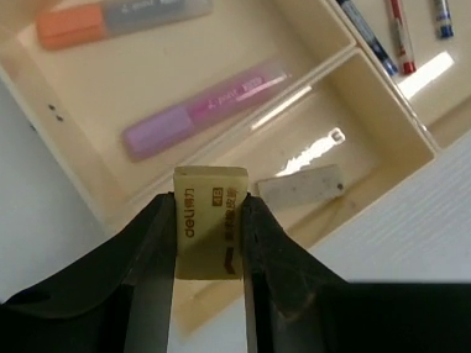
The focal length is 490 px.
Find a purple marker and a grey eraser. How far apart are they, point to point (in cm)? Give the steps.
Purple marker: pixel (205, 107), depth ≈ 31.0 cm
Grey eraser: pixel (298, 186), depth ≈ 31.5 cm
Offset across the image ≈ 7.9 cm
Depth offset = 31.5 − 31.0 = 0.5 cm
Distance = √(offset across the image² + depth offset²) = √(7.9² + 0.5²) = 7.9 cm
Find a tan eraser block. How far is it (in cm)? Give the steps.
Location: (213, 238)
Edges: (210, 167), (210, 280)
Size in pixels = 280 − 167 = 113 px
Physical size ≈ 3.3 cm
Depth = focal length × physical size / size in pixels = 490 × 3.3 / 113 = 14.3 cm
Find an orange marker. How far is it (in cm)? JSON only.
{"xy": [119, 14], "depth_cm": 31.3}
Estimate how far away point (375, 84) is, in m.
0.267
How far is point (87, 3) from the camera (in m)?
0.329
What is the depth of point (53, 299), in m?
0.071
